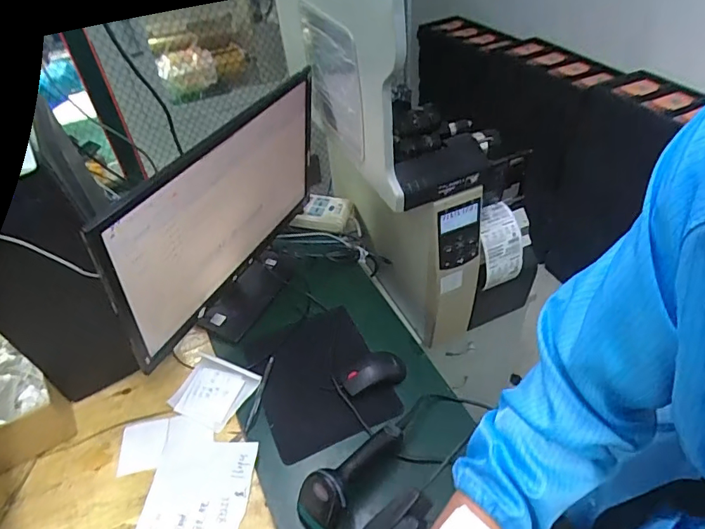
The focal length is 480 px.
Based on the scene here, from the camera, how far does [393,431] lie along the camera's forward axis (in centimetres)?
69.1

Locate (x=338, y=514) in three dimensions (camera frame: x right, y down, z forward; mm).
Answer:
(-18, 321, 623)

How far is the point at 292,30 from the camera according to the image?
0.92m

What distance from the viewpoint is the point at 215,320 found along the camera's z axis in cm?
91.4

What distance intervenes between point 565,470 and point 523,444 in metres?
0.04

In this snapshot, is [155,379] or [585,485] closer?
[585,485]

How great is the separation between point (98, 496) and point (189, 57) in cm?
107.4

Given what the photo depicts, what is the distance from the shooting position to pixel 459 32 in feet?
7.12

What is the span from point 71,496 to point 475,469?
1.957 ft

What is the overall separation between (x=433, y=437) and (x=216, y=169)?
530 mm

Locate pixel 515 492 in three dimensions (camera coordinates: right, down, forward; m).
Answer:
(0.138, 0.193, 0.409)

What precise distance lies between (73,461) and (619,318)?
0.78 metres

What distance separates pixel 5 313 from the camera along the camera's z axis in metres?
0.65

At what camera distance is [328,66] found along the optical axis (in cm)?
83.3

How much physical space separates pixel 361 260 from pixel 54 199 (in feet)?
1.93

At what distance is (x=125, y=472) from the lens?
71.6 cm

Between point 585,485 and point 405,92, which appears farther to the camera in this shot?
point 405,92

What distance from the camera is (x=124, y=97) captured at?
1.19m

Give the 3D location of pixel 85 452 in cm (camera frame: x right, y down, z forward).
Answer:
(-41.2, 29.0, 74.7)

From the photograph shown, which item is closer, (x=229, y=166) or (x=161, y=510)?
(x=161, y=510)

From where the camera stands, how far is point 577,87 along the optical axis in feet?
5.12

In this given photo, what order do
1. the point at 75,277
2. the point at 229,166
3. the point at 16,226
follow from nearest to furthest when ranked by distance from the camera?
the point at 16,226
the point at 75,277
the point at 229,166

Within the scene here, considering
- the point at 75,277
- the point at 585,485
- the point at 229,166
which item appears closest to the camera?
the point at 585,485
